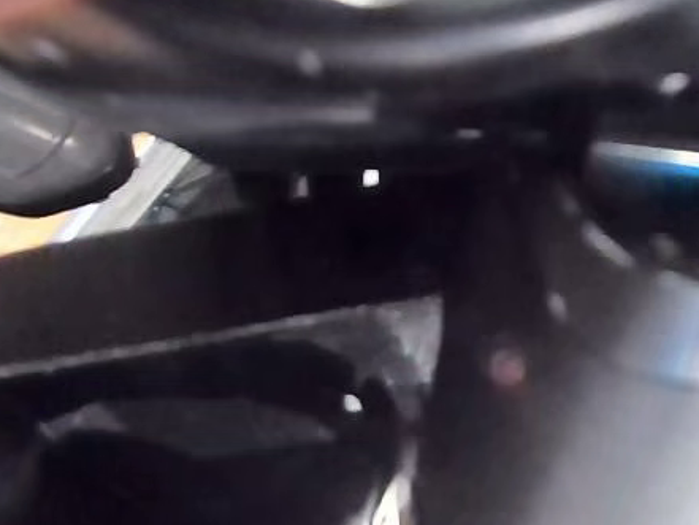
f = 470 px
[request] need distance point (642, 205) to point (468, 118)
Answer in cm.
[reply] 2.1 cm.
[request] So how far is point (225, 153) from point (7, 314)?
[a] 4.7 cm [b] 2.0 cm [c] 3.1 cm
[reply] [a]
[request] Please report the distance between the lens and point (460, 413).
[a] 15.5 cm [b] 10.0 cm [c] 23.9 cm [d] 6.5 cm
[reply] [d]
[request] Can you estimate how far point (443, 56) is from point (485, 406)?
[a] 1.2 cm [b] 2.8 cm [c] 4.2 cm [d] 1.9 cm
[reply] [c]
